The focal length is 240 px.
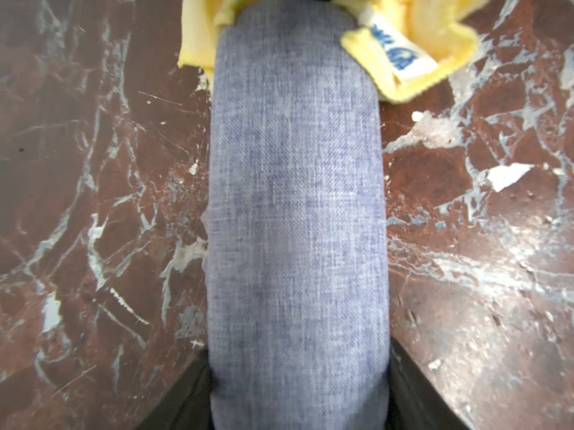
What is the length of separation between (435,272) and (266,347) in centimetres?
7.4

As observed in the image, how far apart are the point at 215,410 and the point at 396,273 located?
8.1 cm

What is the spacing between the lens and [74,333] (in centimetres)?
14.7

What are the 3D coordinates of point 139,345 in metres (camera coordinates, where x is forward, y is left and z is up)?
(0.134, 0.077, -0.065)

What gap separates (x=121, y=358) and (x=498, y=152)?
0.21 m

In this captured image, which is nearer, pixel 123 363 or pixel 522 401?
pixel 522 401

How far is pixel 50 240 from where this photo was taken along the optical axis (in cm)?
16.3

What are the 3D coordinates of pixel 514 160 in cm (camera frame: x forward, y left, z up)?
(9.4, -9.5, 2.1)

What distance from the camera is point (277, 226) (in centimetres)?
7.5

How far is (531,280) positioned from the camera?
8.7 centimetres

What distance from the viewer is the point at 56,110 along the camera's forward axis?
179mm

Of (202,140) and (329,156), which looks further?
(202,140)

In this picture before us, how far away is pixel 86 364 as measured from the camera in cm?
14.2

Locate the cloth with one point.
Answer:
(425, 45)

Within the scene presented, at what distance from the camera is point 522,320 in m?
0.09

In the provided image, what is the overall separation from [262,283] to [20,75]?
0.841 ft

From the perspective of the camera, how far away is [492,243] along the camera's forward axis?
9.2 cm

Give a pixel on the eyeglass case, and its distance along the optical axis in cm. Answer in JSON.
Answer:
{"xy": [296, 223], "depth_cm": 7.5}
